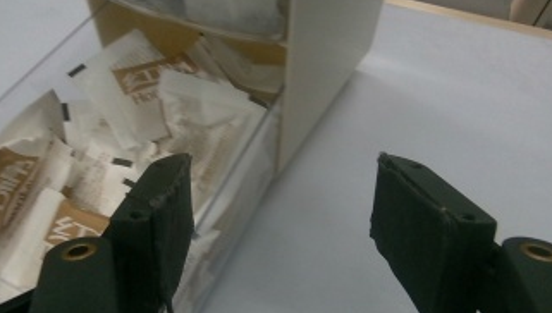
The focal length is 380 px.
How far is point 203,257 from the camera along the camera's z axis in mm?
154

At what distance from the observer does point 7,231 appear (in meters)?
0.152

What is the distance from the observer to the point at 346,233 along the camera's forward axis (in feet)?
0.697

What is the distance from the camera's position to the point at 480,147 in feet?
0.871

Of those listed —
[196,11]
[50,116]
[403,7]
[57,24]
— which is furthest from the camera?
[403,7]

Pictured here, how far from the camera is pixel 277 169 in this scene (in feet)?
0.678

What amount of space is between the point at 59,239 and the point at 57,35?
26.4 centimetres

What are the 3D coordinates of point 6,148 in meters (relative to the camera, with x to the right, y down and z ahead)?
(-0.111, -0.003, 0.145)

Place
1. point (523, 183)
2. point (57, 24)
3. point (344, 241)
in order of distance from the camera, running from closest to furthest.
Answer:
point (344, 241) → point (523, 183) → point (57, 24)

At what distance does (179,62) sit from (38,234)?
0.365 feet

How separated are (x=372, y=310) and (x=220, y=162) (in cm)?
10.4

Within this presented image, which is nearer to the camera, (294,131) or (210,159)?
(210,159)

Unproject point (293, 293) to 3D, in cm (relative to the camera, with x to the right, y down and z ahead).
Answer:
(0.8, 6.8, 18.8)

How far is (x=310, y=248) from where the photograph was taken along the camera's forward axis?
8.06 inches

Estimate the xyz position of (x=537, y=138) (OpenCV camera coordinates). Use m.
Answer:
(0.183, -0.013, 0.276)

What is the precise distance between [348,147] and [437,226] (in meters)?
0.184

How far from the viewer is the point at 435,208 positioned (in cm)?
7.5

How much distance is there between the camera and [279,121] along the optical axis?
178 mm

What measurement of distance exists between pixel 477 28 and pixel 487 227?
0.371 metres

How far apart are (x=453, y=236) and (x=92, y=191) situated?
150 mm

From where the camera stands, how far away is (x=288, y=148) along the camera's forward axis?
0.204 metres

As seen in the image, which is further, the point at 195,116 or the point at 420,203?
the point at 195,116

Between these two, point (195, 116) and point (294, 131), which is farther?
point (294, 131)
